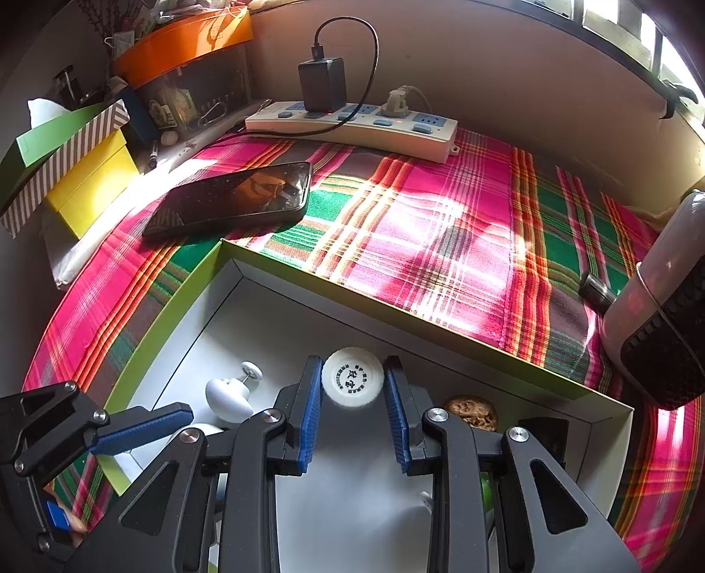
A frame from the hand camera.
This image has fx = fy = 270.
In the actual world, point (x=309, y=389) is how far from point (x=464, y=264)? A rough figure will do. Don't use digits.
one hundred twenty-four millimetres

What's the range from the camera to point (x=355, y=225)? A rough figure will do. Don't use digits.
one hundred eighty-five millimetres

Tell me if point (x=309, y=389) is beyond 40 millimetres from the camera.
yes

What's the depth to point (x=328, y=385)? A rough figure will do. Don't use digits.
one hundred nine millimetres

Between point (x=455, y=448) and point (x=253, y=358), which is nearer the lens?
point (x=455, y=448)

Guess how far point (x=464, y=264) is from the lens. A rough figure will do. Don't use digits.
one hundred sixty-three millimetres

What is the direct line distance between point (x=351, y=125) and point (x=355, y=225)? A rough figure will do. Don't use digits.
one hundred thirty-six millimetres

